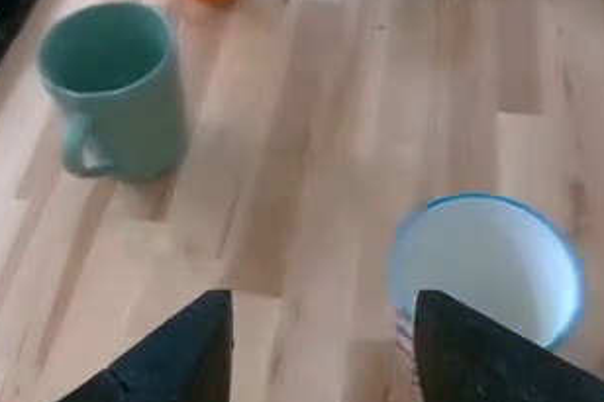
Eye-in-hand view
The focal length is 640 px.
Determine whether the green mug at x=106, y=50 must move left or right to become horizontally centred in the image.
right

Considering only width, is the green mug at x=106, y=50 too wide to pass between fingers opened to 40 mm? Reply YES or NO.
YES

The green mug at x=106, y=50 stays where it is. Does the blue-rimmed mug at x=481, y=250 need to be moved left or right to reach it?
left

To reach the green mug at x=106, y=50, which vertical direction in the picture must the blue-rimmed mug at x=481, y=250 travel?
up

